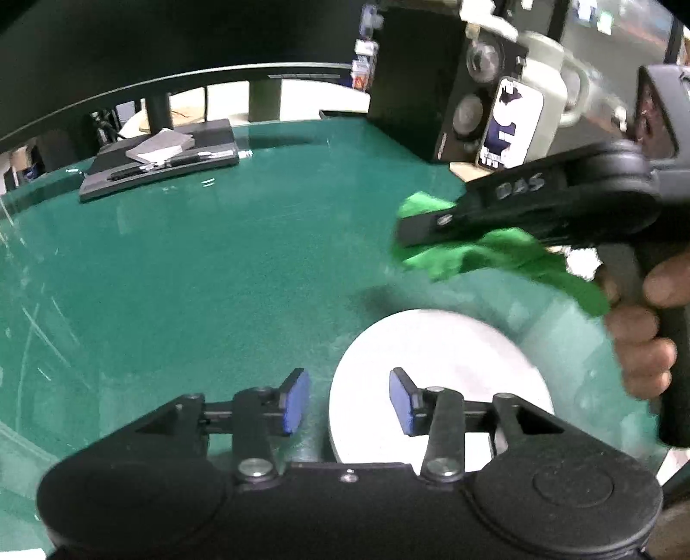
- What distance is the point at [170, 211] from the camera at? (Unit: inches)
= 11.3
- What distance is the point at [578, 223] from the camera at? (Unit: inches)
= 4.3
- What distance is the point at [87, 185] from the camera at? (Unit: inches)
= 11.5
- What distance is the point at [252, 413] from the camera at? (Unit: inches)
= 3.3
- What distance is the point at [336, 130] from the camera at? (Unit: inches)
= 19.2
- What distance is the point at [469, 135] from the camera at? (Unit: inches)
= 16.8
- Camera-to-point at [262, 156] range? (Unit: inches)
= 15.4
